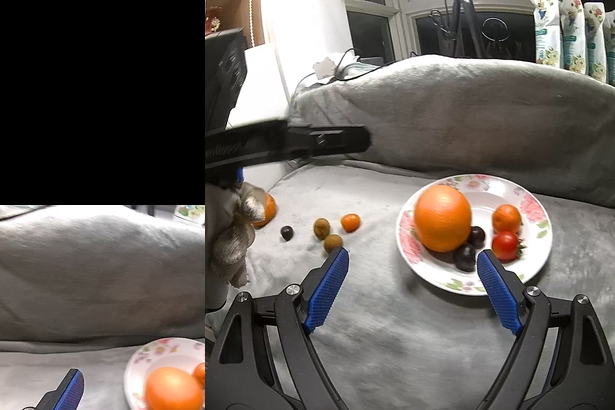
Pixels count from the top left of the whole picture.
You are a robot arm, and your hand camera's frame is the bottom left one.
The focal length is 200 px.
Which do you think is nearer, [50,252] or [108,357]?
[50,252]

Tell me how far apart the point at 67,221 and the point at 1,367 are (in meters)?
0.21

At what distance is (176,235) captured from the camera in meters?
0.23

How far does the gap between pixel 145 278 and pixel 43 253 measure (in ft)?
0.41

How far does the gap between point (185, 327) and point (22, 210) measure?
308mm

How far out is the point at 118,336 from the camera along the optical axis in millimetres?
311

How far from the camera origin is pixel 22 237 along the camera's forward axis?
19.7cm

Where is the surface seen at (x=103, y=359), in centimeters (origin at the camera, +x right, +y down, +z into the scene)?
(0.0, 7.6, 29.3)

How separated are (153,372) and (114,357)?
0.09 meters

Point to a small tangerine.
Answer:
[203, 371]

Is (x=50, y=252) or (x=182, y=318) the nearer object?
(x=50, y=252)

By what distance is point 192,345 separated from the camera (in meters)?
0.29

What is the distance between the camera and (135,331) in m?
0.30

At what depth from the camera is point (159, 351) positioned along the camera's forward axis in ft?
0.93

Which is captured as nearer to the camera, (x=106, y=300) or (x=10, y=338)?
(x=106, y=300)

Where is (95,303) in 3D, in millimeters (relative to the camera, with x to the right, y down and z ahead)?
(-9, -5, 255)

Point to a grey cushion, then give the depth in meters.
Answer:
(84, 270), 0.228 meters

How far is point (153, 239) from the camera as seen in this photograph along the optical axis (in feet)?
0.74

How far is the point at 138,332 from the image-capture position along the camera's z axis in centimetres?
30.3
